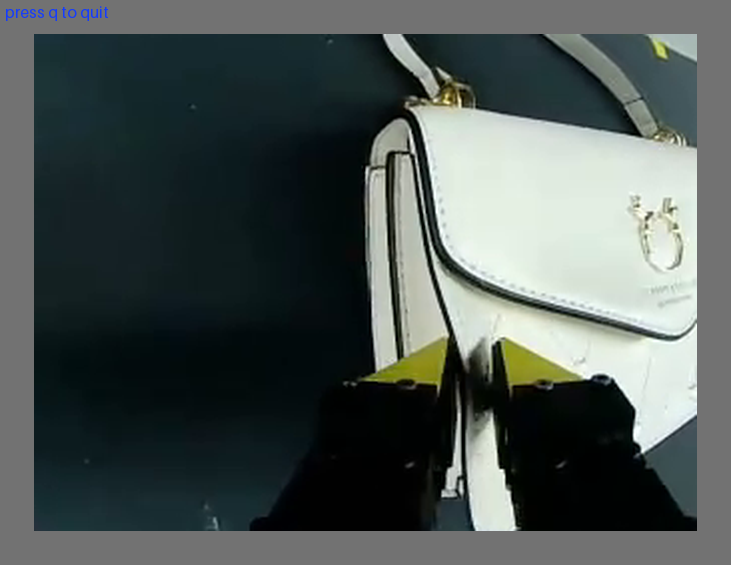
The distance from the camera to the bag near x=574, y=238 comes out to 12.3 cm.
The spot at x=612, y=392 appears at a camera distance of 8.0 cm.
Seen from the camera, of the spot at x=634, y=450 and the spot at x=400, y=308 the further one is the spot at x=400, y=308.
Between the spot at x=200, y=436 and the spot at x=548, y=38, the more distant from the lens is the spot at x=548, y=38.
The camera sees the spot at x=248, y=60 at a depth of 15.7 cm.
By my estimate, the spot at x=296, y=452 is 15.8 cm from the camera.
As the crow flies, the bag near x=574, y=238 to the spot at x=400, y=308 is 6.0 cm.
